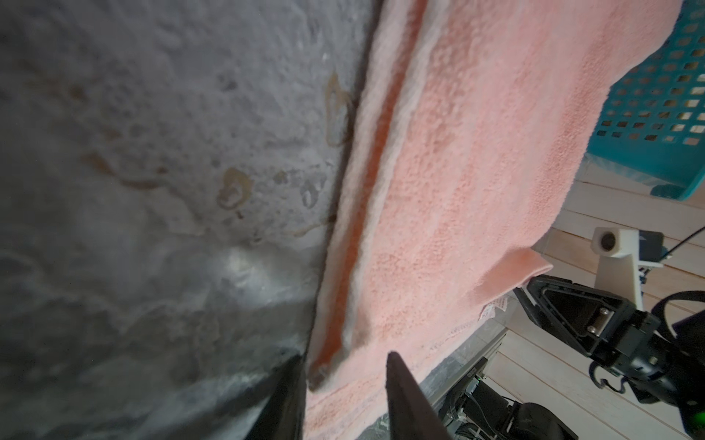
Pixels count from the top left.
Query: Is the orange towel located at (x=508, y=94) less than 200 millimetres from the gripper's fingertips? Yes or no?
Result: yes
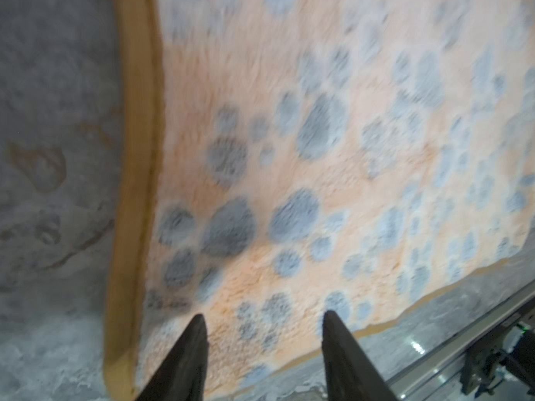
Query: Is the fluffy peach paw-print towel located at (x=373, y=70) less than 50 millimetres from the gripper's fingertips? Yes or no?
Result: no
